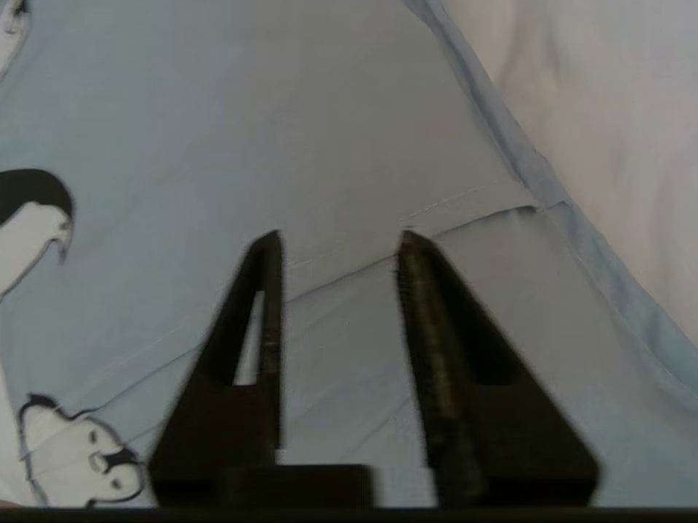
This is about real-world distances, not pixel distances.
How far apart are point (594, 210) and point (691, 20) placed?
102 millimetres

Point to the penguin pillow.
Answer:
[303,144]

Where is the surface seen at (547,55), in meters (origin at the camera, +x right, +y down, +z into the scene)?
(0.110, -0.115, 0.273)

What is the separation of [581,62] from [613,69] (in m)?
0.016

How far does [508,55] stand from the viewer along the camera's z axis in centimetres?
28.2

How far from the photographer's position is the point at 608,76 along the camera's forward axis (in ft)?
0.854

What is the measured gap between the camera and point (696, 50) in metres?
0.246

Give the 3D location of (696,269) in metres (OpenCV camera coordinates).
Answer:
(0.163, 0.004, 0.237)

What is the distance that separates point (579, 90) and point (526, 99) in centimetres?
2.6

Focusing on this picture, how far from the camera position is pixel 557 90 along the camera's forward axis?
0.269 m

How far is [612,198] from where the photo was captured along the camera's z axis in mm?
254

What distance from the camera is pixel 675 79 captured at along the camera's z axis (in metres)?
0.248

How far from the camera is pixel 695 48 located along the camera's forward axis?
0.247 metres

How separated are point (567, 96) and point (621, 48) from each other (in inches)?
1.31

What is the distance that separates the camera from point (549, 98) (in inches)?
10.64
